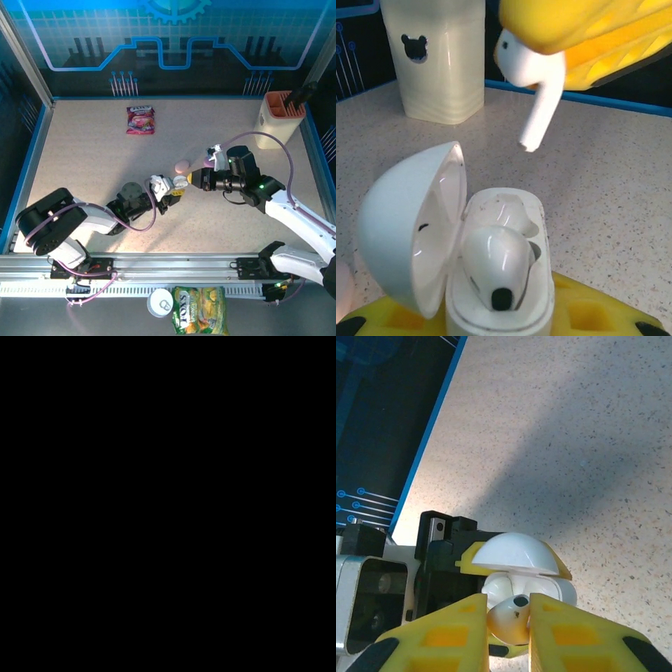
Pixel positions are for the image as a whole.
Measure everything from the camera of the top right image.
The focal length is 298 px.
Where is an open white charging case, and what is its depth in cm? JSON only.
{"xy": [480, 325], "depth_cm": 4.7}
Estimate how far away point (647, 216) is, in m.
0.307
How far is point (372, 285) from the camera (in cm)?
24.2
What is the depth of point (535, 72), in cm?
7.0
